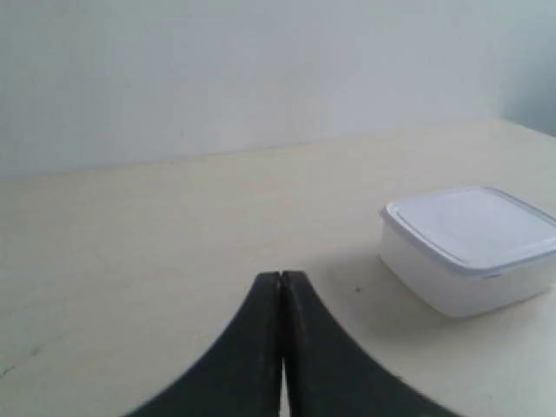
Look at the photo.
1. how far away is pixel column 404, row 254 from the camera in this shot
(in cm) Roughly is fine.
Roughly 46 cm from the viewpoint.
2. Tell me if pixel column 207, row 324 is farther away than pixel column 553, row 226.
No.
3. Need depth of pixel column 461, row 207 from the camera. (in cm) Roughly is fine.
Around 49 cm.
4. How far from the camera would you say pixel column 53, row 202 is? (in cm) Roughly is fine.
56 cm or so.
